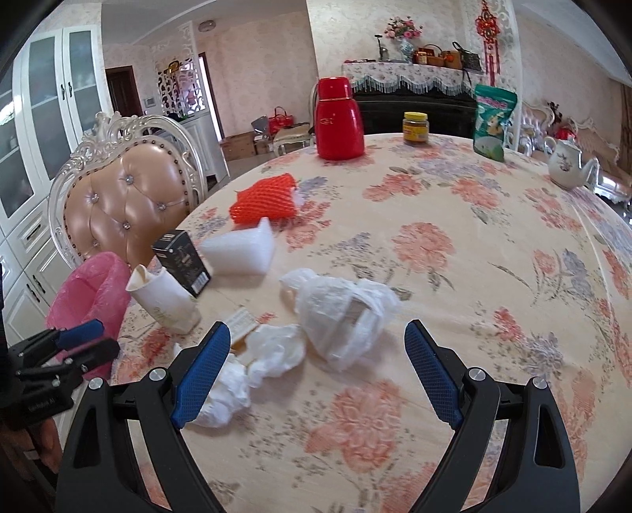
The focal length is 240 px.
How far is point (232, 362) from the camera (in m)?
0.176
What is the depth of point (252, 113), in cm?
339.9
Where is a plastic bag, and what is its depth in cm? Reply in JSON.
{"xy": [343, 316], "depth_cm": 18.4}
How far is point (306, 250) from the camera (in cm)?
34.2
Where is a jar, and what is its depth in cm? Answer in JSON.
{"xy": [415, 127], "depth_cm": 63.9}
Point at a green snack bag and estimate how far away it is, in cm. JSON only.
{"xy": [497, 104], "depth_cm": 47.1}
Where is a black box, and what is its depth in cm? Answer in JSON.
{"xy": [174, 248], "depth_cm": 25.0}
